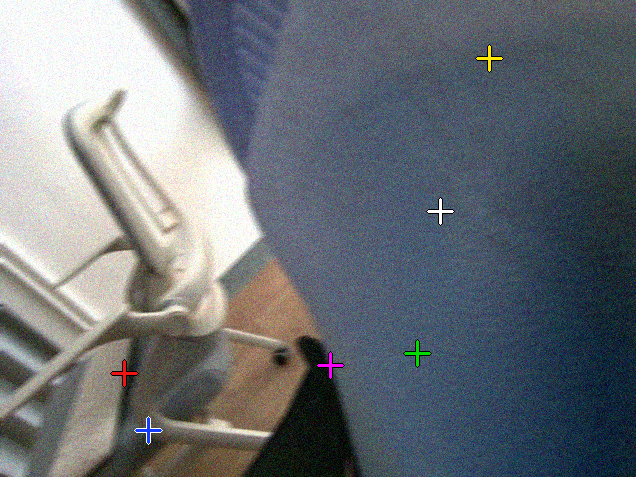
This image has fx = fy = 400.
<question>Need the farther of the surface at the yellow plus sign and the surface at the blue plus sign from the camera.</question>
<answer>The surface at the blue plus sign is the more distant one.</answer>
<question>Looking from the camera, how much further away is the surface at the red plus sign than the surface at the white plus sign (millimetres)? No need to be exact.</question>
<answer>Approximately 624 millimetres.</answer>
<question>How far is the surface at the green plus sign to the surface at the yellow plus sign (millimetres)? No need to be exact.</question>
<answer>Roughly 53 millimetres in a straight line.</answer>
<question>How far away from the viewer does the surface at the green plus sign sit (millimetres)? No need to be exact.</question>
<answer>Looks like 67 millimetres.</answer>
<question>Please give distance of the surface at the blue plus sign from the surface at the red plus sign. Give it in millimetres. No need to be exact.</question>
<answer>Around 127 millimetres.</answer>
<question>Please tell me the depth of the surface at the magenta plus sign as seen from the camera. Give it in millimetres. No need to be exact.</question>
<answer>79 millimetres from the camera.</answer>
